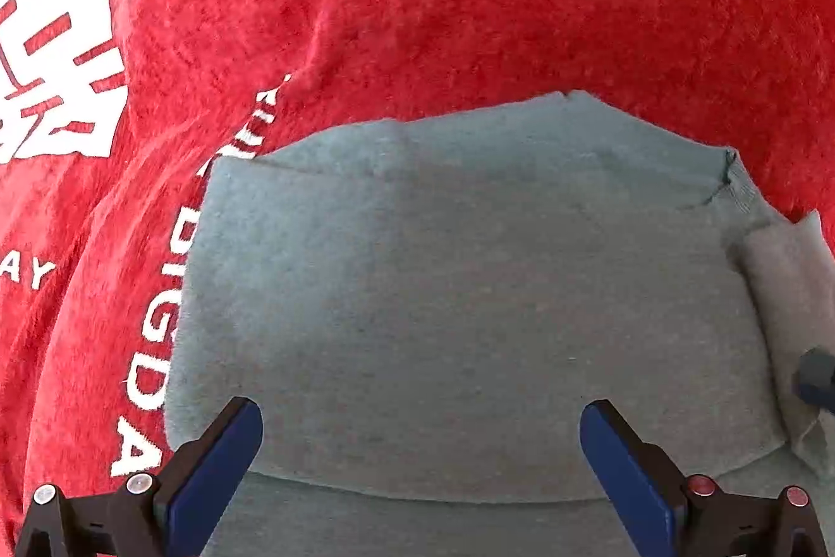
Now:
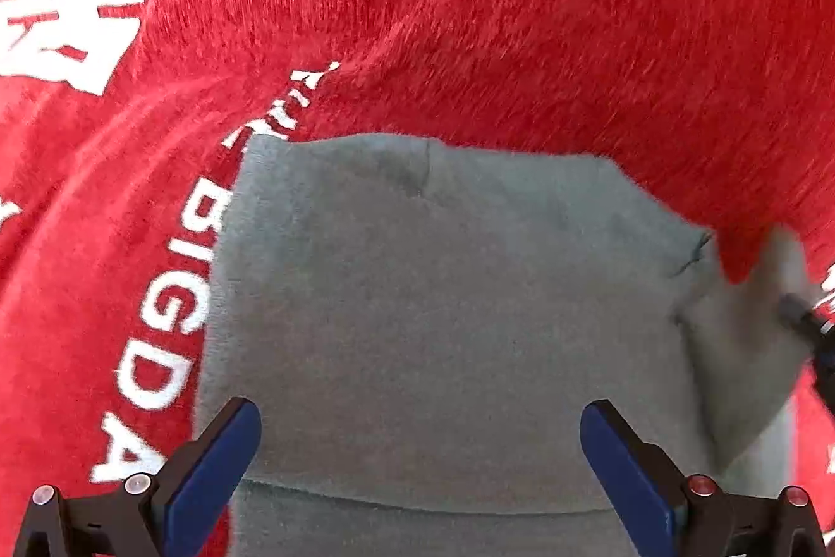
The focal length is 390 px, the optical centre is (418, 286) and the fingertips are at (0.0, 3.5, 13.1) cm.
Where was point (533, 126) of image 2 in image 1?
[485, 79]
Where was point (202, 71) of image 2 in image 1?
[185, 115]
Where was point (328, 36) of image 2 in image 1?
[270, 54]
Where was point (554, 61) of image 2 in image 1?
[478, 5]
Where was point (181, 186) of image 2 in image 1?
[167, 219]
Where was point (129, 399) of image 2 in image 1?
[135, 403]
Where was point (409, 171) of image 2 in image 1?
[359, 156]
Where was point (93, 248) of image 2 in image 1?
[106, 285]
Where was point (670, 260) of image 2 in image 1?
[692, 190]
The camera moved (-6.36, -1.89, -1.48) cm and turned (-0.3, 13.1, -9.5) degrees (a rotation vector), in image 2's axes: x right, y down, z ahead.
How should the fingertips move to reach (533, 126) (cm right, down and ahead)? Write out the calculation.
Match in image 1: (485, 79)
Lens distortion: significant, but it mostly cancels in the depth
With the camera's turn undone = (485, 79) rotated by (0.3, -13.1, 9.5) degrees = (428, 87)
Shift in x = 428 - 533 = -105 px
Pixels from centre = 428 - 418 = 10 px
Depth = (focal length · move right - pixels from centre · move ahead) / shift = (390 · (-6.36) - 10 · (-1.48)) / (-105) = (-2480.4 - (-14.8)) / (-105) = -2465.6 / (-105) = 23.5 cm
Right of the camera ≈ 7.6 cm
Down from the camera ≈ -10.6 cm
Offset = (right, down, depth) - fingertips = (7.6, -10.6, 23.5) - (0.0, 3.5, 13.1) = (7.6, -14.1, 10.4) cm
Between the fingers? no
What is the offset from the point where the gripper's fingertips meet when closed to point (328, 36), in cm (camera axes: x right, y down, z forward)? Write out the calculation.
Match in image 1: (270, 54)
Lens distortion: too large to triangulate
Depth by eye ≈ 20.9 cm
Right of the camera ≈ -5.8 cm
Down from the camera ≈ -16.1 cm
Offset = (right, down, depth) - fingertips = (-5.8, -16.1, 20.9) - (0.0, 3.5, 13.1) = (-5.8, -19.6, 7.8) cm
Between the fingers? no
